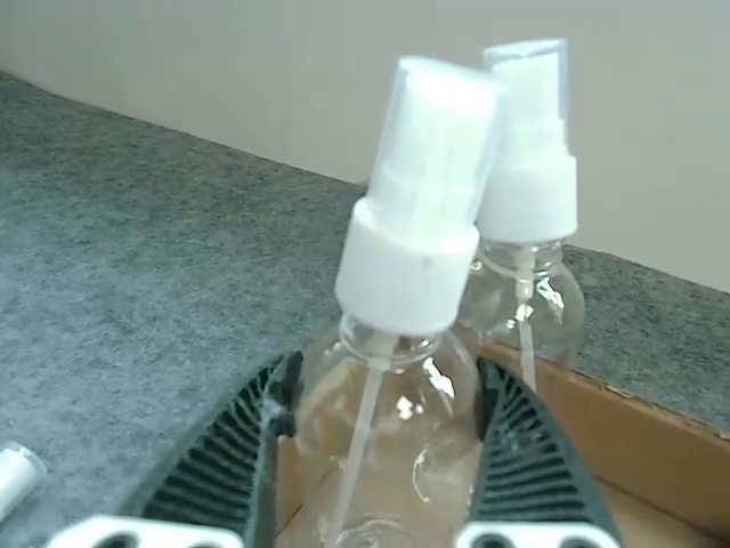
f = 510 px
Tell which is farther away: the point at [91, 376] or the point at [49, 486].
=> Of the point at [91, 376] and the point at [49, 486], the camera is farther from the point at [91, 376].
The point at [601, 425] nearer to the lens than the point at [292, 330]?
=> yes
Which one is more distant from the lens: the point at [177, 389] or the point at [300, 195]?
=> Out of the point at [177, 389] and the point at [300, 195], the one further from the camera is the point at [300, 195].
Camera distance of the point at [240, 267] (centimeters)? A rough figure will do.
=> The depth of the point at [240, 267] is 28 centimetres.
